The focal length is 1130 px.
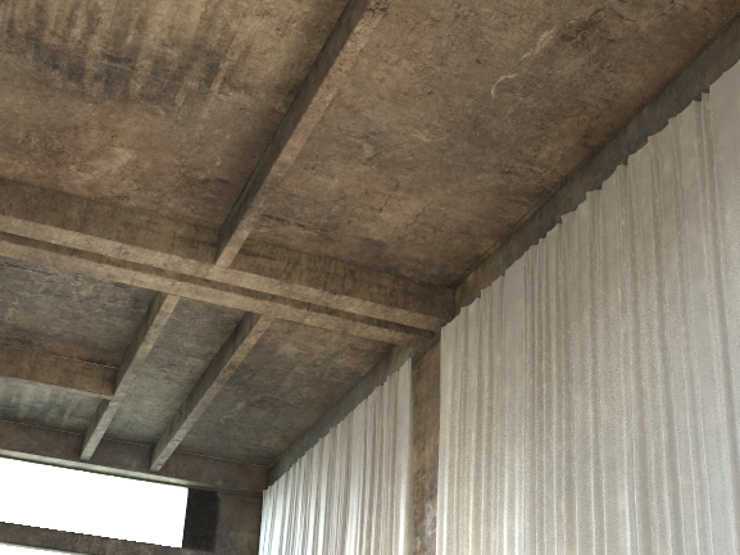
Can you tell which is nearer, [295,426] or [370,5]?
[370,5]

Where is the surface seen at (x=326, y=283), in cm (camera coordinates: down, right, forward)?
(10, -61, 1600)

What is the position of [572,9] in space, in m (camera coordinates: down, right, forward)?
(-2.68, 2.04, 11.57)

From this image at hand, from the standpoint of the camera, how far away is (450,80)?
12622 mm

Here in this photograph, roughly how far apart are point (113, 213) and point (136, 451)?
9.40 meters

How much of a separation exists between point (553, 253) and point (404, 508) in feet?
15.6

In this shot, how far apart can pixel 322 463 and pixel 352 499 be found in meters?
2.00

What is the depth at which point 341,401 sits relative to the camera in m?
20.6

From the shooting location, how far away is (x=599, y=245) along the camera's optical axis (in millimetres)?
12689

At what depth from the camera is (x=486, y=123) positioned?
43.5 feet

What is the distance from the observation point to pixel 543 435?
508 inches

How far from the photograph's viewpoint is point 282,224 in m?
15.5

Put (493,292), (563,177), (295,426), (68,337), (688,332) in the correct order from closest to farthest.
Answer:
(688,332)
(563,177)
(493,292)
(68,337)
(295,426)

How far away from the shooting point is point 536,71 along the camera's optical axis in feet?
40.7

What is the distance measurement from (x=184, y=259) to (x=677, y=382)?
730 centimetres

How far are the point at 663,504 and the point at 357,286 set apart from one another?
6795 millimetres

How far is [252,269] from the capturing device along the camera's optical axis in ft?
51.3

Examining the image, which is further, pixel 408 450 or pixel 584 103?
pixel 408 450

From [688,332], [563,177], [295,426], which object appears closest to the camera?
[688,332]

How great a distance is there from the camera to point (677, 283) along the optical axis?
1106 cm

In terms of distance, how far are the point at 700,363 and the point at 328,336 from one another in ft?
29.3

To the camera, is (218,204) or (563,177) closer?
(563,177)

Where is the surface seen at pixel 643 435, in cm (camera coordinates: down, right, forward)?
(155, 269, 1097)
